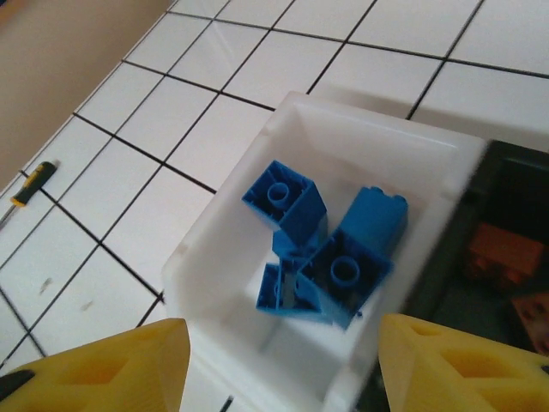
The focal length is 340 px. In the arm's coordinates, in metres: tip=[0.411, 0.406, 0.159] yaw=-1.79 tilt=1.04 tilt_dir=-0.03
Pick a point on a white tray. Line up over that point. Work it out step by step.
White tray: at (279, 364)
Where the gripper would land: (353, 378)
Gap right in the image ≈ -0.048 m
Gap up in the image ≈ 0.011 m
Image right, in the arm's axes = (cos(yaw), sin(yaw)) = (cos(-1.79), sin(-1.79)) = (-0.217, -0.976)
Image up, in the arm's axes = (-sin(yaw), cos(yaw)) = (0.976, -0.217)
Move = gap right × image right + gap up × image up = -0.048 × (-0.217, -0.976) + 0.011 × (0.976, -0.217) = (0.021, 0.044) m
Goal = tip + move = (0.411, 0.406) + (0.021, 0.044) = (0.432, 0.450) m
Length of the move = √(0.021² + 0.044²) = 0.049 m
Lined up before the move (within 0.02 m)? 0.049 ≥ 0.02, so no
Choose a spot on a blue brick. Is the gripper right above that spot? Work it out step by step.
Blue brick: at (285, 197)
Where the gripper would land: (353, 378)
Gap right in the image ≈ -0.016 m
Gap up in the image ≈ 0.088 m
Image right, in the arm's axes = (cos(yaw), sin(yaw)) = (cos(-1.79), sin(-1.79)) = (-0.217, -0.976)
Image up, in the arm's axes = (-sin(yaw), cos(yaw)) = (0.976, -0.217)
Move = gap right × image right + gap up × image up = -0.016 × (-0.217, -0.976) + 0.088 × (0.976, -0.217) = (0.089, -0.003) m
Goal = tip + move = (0.411, 0.406) + (0.089, -0.003) = (0.500, 0.403) m
Length of the move = √(0.089² + (-0.003)²) = 0.089 m
Lined up (within 0.02 m)? 0.089 ≥ 0.02, so no
